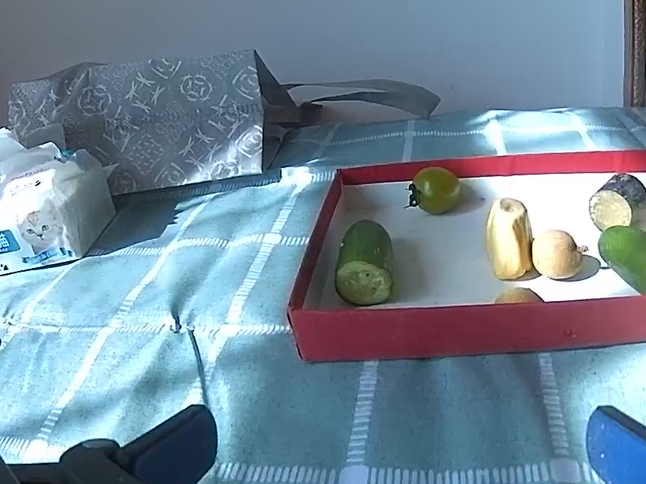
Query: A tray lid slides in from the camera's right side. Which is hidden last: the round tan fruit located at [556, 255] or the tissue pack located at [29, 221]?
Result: the tissue pack
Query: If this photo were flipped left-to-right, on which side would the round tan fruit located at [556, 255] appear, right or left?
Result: left
